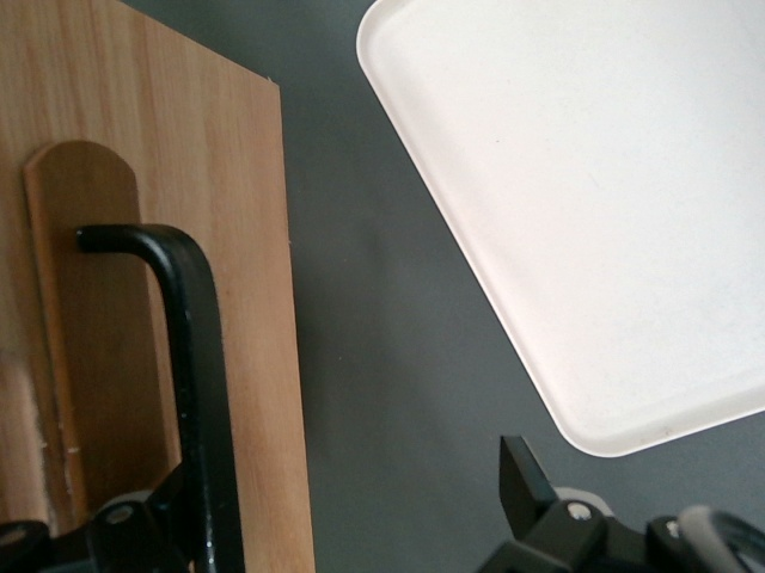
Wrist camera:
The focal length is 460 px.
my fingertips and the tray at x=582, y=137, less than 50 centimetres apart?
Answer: yes
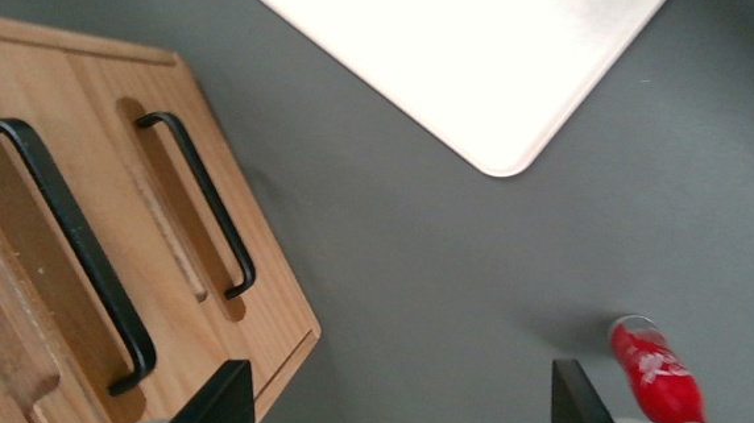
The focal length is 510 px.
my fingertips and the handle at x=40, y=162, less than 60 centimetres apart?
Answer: yes
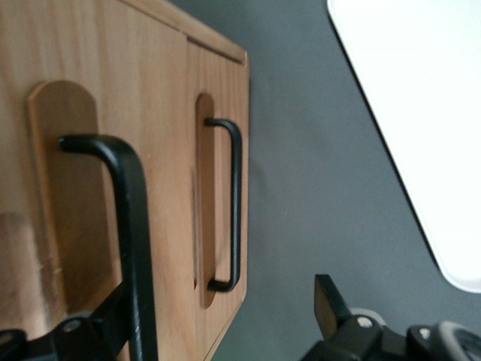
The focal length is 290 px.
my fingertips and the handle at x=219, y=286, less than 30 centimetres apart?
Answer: yes
